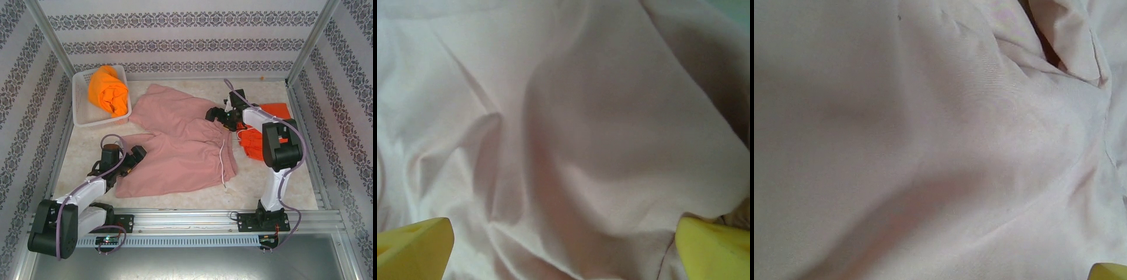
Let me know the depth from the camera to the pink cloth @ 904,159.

13.9 cm.

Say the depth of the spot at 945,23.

15.2 cm.

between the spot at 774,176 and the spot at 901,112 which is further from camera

The spot at 901,112.

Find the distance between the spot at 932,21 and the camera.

14.9 cm.

